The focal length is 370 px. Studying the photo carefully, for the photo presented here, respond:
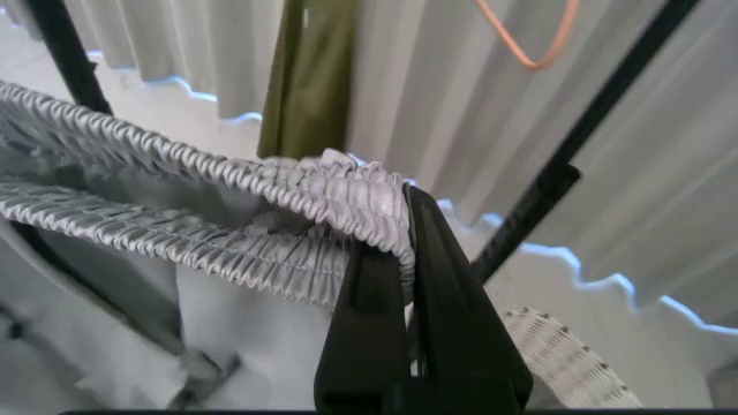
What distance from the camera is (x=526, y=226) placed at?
18.39 inches

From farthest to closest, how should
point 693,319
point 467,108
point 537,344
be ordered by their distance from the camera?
1. point 693,319
2. point 467,108
3. point 537,344

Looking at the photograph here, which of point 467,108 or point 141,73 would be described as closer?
point 467,108

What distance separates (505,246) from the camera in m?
0.506

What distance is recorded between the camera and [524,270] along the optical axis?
1230mm

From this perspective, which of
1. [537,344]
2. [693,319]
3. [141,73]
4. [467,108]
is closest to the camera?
[537,344]

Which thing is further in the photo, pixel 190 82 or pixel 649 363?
pixel 190 82

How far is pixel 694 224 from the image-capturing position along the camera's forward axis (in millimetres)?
975

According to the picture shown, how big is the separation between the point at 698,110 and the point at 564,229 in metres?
0.484

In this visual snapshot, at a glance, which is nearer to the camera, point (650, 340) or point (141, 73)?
point (650, 340)

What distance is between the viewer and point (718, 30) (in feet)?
2.453

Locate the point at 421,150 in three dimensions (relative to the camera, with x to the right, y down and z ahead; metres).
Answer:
(0.182, -0.188, 1.256)

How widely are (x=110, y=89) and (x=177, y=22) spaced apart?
0.404 meters

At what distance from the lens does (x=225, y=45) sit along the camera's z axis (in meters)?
1.233

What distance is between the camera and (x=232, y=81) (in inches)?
52.35

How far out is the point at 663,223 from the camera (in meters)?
1.001

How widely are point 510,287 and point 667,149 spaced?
55.8 cm

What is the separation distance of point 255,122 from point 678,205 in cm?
137.1

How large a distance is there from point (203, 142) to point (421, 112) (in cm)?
77.9

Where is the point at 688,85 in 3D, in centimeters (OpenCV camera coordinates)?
(71.7, -26.9, 82.4)

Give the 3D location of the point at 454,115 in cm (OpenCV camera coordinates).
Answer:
(25.0, -25.9, 106.6)

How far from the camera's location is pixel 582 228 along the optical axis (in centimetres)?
118.7

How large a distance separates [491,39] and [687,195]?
0.626m
